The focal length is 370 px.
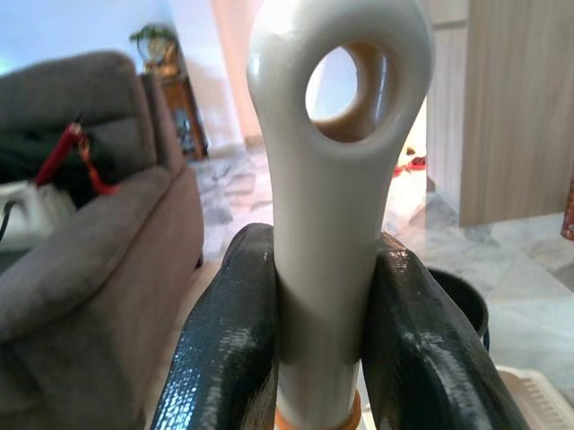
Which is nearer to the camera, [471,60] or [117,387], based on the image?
[117,387]

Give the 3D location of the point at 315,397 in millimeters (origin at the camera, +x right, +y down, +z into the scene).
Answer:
(6, 43, 85)

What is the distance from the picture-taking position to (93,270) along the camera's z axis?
0.80 m

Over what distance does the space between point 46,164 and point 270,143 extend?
117.3cm

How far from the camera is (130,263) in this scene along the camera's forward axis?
872 millimetres

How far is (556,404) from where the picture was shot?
463 millimetres

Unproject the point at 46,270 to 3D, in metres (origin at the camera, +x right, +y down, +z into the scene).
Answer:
(-0.527, 0.122, 0.793)

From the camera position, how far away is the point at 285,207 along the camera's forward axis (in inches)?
2.64

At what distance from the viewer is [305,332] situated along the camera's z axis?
7.4 centimetres

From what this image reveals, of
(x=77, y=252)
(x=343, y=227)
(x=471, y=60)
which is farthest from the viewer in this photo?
(x=471, y=60)

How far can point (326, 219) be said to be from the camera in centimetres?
6.1

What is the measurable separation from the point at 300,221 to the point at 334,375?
38 millimetres

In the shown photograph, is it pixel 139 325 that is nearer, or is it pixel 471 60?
pixel 139 325

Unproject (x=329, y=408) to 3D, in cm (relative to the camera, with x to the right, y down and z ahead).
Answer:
(1.0, 4.7, 8.8)

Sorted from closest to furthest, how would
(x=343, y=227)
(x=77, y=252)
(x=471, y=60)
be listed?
(x=343, y=227) < (x=77, y=252) < (x=471, y=60)

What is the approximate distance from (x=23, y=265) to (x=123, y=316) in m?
0.25

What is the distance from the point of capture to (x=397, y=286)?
2.59 inches

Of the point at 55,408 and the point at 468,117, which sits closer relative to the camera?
the point at 55,408

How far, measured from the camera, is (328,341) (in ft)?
0.24

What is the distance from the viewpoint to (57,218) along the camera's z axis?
106.0 centimetres

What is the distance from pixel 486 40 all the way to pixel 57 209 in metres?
1.46

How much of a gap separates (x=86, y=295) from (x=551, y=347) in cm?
115.4

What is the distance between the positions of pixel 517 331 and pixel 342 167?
1.21m
